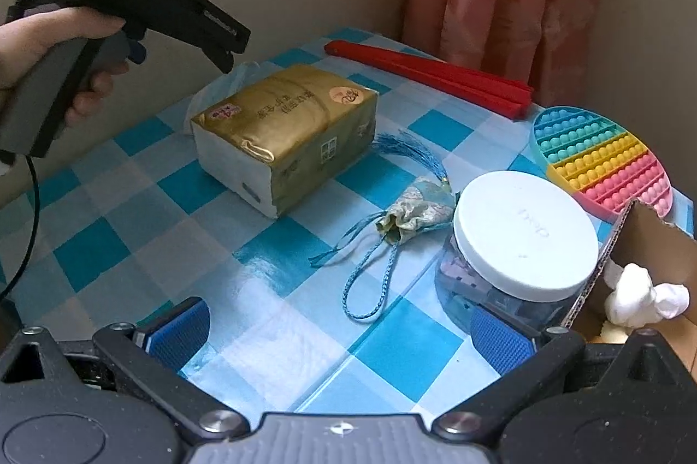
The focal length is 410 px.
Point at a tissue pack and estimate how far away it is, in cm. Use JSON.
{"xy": [290, 130], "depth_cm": 30.1}
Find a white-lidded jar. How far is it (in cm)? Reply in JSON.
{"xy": [525, 239], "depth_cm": 22.6}
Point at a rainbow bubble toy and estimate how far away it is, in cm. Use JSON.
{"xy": [601, 158], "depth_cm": 39.8}
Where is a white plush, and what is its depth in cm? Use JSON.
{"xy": [639, 293], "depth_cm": 21.8}
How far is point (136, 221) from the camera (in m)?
0.31
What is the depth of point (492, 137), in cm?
42.2
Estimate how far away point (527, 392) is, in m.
0.06
